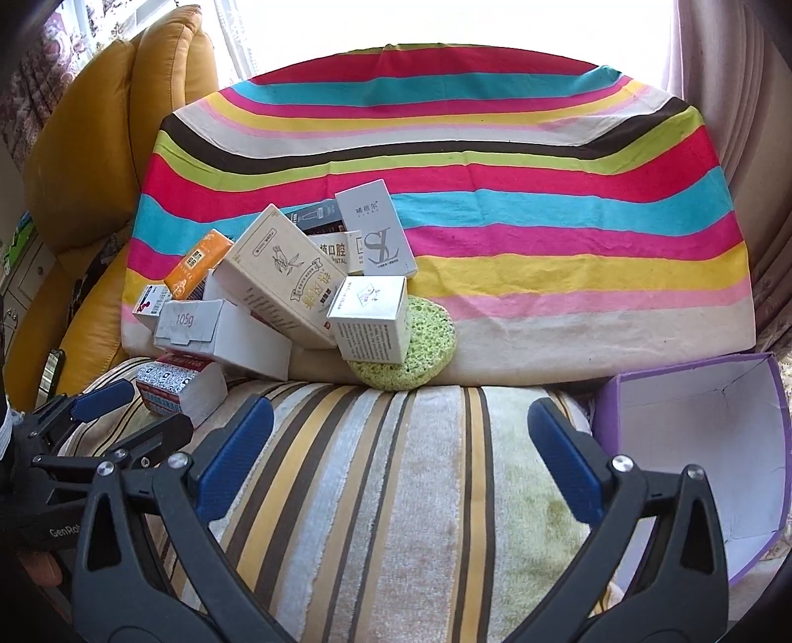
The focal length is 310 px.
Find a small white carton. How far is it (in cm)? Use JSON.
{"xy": [367, 315], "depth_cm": 16.8}
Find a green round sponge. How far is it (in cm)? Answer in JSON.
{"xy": [433, 340], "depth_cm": 21.2}
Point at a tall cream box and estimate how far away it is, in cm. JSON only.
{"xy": [273, 268], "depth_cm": 17.7}
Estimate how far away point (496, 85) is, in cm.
47.0
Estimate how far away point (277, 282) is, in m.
0.178
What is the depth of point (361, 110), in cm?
51.5
